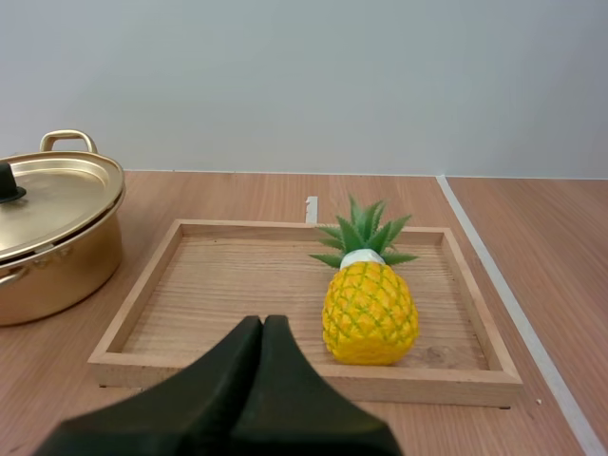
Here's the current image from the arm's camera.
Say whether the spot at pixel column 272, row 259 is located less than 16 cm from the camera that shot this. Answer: nope
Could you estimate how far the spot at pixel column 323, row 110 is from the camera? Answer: around 43 cm
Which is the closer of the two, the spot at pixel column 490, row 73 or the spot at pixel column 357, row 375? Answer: the spot at pixel column 357, row 375
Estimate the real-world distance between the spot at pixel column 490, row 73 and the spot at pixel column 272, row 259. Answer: around 31 cm
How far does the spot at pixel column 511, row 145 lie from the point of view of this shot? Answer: around 45 cm
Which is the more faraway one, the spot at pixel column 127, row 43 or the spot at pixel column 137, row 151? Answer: the spot at pixel column 137, row 151
